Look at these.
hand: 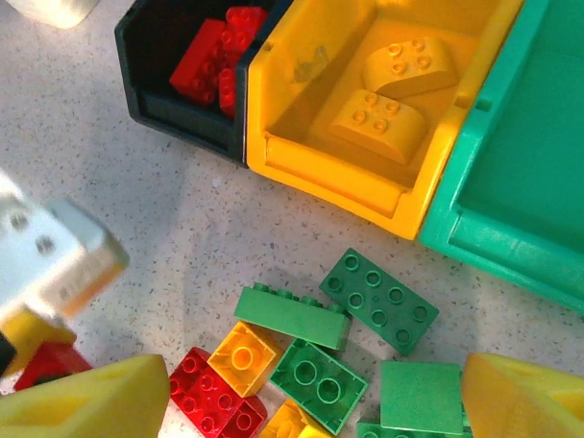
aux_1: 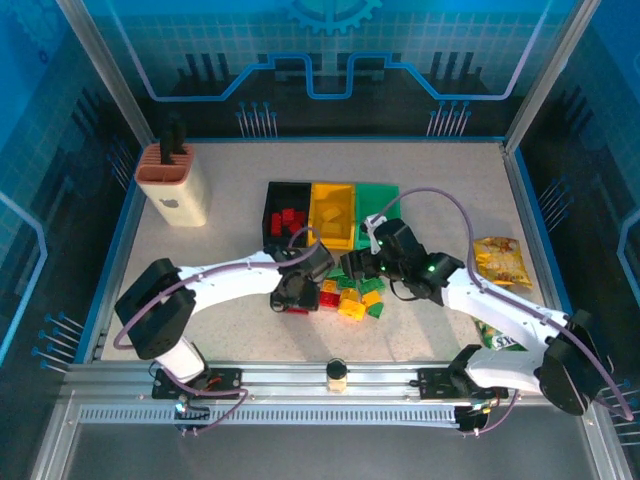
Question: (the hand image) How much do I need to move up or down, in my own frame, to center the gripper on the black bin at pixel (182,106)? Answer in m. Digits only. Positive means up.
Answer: 0.036

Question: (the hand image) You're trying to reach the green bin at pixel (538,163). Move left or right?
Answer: right

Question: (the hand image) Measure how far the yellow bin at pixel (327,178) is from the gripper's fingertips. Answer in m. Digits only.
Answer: 0.150

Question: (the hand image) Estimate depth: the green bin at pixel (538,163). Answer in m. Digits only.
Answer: 0.233

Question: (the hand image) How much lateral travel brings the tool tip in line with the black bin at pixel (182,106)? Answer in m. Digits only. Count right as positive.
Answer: -0.092

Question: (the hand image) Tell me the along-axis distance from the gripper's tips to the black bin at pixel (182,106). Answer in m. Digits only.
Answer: 0.211

